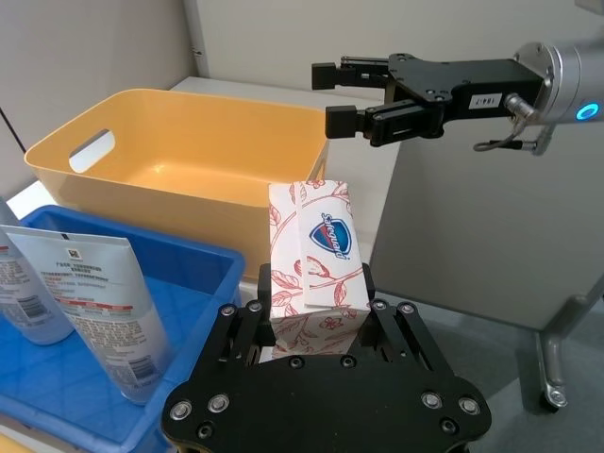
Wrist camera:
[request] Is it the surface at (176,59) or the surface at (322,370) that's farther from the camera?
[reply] The surface at (176,59).
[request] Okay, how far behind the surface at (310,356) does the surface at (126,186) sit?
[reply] Around 20.3 cm.
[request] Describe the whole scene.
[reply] A black gripper in the foreground holds a white box with a red leafy pattern and a blue shield logo. To the left, a blue tray holds pale tubes, with an empty yellow-orange bin behind it. Another black gripper on a silver robot arm reaches in from the upper right.
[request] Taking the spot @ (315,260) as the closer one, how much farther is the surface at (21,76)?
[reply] Around 30.3 cm.
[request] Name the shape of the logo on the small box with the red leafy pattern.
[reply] A shield
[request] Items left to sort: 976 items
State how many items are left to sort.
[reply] 976 items
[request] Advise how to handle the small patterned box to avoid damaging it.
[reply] Grip its sides gently without crushing.
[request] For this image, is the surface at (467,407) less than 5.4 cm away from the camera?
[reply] No.
